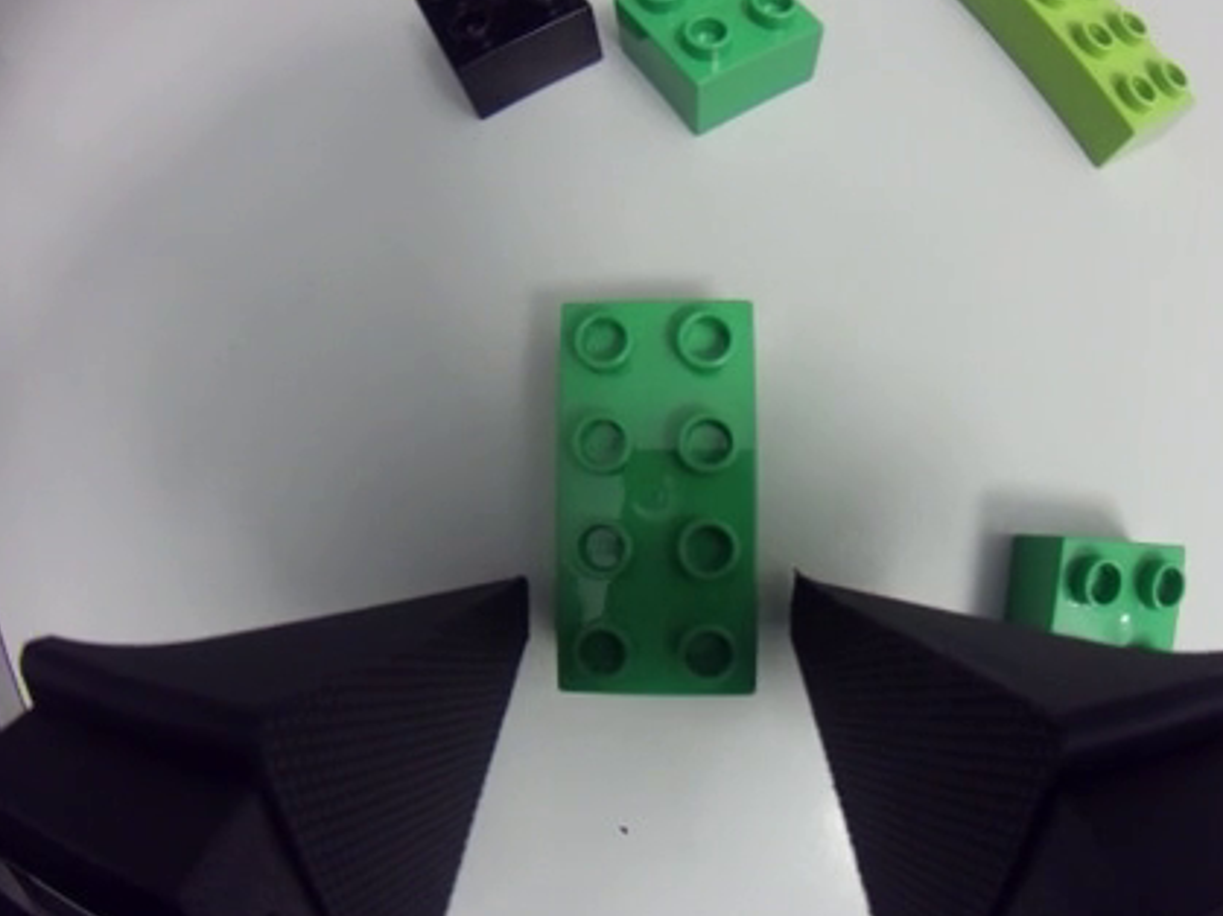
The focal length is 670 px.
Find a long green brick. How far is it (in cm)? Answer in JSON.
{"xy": [658, 485], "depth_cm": 10.1}
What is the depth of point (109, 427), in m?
0.129
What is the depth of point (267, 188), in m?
0.135
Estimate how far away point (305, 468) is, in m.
0.124
